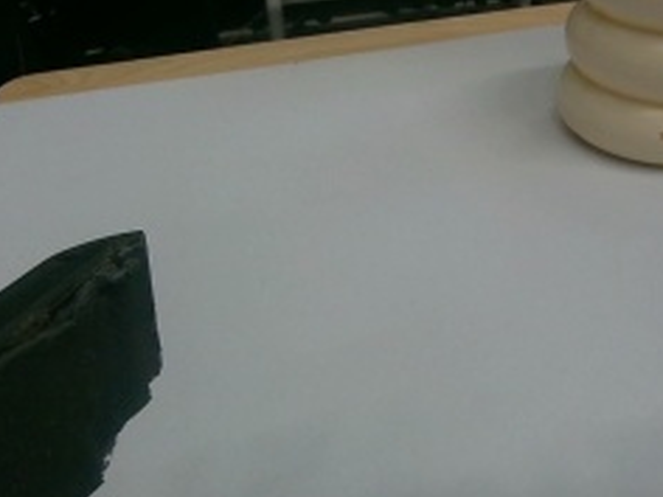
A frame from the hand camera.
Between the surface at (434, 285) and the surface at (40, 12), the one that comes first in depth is the surface at (434, 285).
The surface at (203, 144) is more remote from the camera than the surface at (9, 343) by 26.0 cm.
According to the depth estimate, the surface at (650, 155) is 27.2 cm from the camera.
